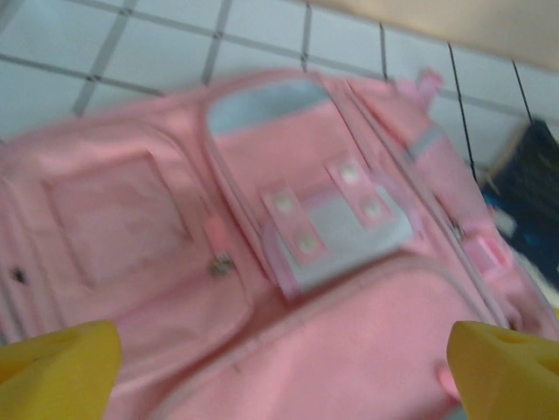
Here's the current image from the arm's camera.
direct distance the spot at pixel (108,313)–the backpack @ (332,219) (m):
0.156
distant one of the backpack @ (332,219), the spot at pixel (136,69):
spot at pixel (136,69)
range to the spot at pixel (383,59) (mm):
423
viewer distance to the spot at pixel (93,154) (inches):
9.0
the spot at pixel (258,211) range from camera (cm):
24.5
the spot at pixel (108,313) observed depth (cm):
19.7
